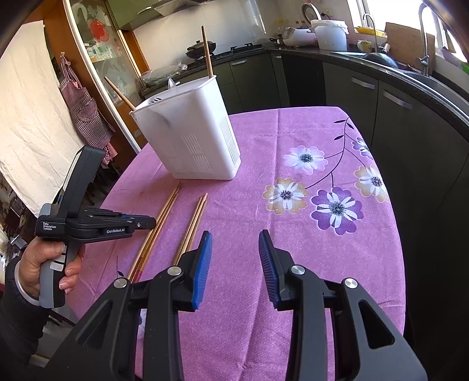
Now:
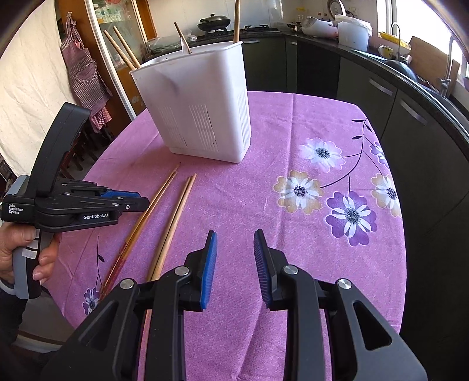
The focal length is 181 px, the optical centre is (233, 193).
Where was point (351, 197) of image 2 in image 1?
[335, 192]
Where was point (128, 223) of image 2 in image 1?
[141, 240]
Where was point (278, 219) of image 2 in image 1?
[268, 221]
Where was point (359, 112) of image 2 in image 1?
[341, 112]
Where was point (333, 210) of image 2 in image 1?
[318, 206]
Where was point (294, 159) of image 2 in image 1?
[280, 168]
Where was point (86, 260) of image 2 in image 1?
[107, 277]
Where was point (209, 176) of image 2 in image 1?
[208, 194]
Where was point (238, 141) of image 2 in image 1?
[228, 161]
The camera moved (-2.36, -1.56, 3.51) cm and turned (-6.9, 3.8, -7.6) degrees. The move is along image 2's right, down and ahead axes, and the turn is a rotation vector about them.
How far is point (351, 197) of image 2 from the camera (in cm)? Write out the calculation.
Match in image 1: (335, 192)
Lens distortion: too large to triangulate
Estimated depth ≈ 19.2 cm
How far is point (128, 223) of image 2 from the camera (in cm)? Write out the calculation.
Match in image 1: (141, 240)
Lens distortion: too large to triangulate
Estimated depth ≈ 22.1 cm
